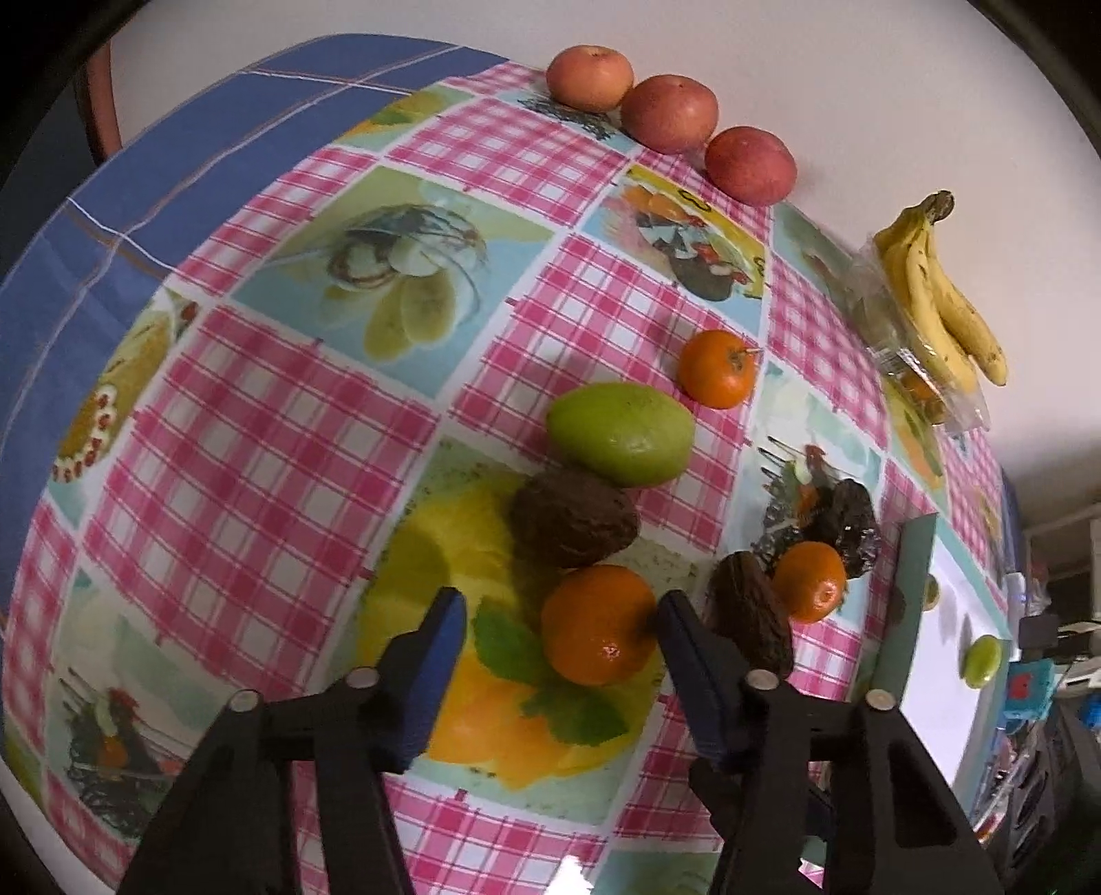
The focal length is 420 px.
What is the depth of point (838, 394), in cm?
21.9
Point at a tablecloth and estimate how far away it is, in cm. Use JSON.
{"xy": [276, 427], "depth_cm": 12.6}
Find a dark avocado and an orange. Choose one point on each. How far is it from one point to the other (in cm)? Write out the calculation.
Dark avocado: pixel (575, 518), depth ≈ 12.2 cm
Orange: pixel (597, 625), depth ≈ 11.3 cm
Gap in the image plane ≈ 3.0 cm
Depth gap = 12.2 - 11.3 = 0.9 cm
Distance = √(gap in the image plane² + depth gap²) = √(3.0² + 0.9²) = 3.1 cm
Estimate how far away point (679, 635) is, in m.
0.097
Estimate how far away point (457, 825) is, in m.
0.108
